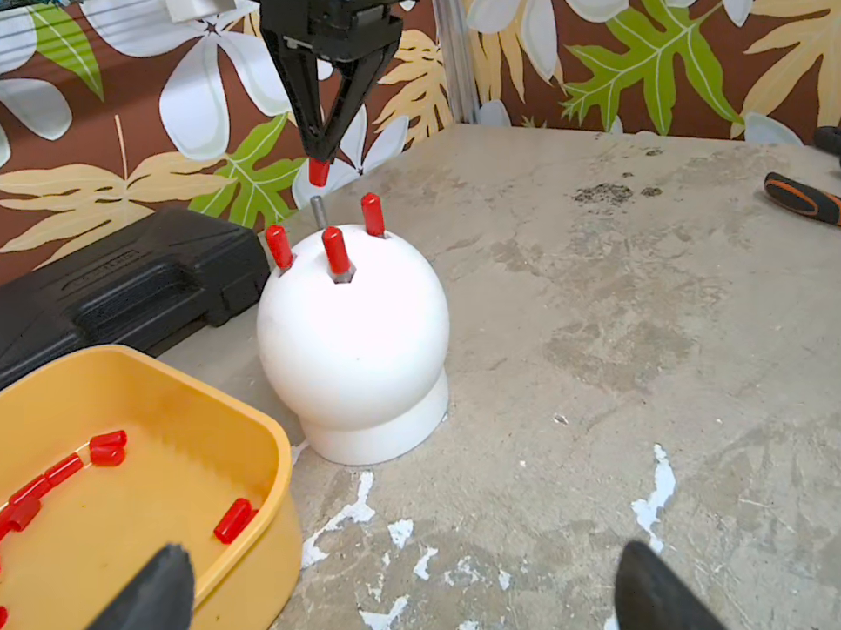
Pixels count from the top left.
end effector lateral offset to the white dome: left: 1.1 inches
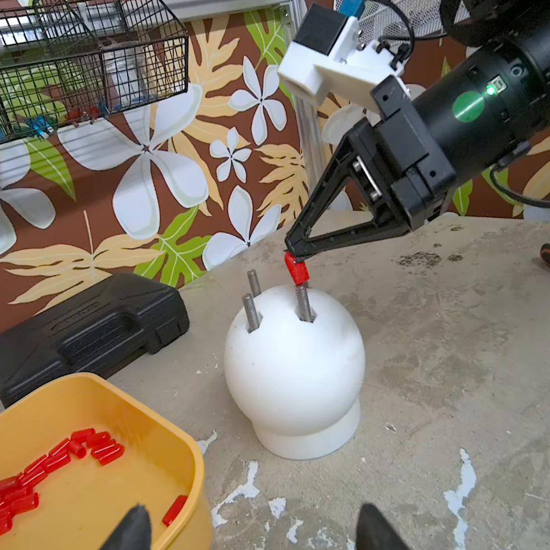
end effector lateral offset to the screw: right: 1.4 inches
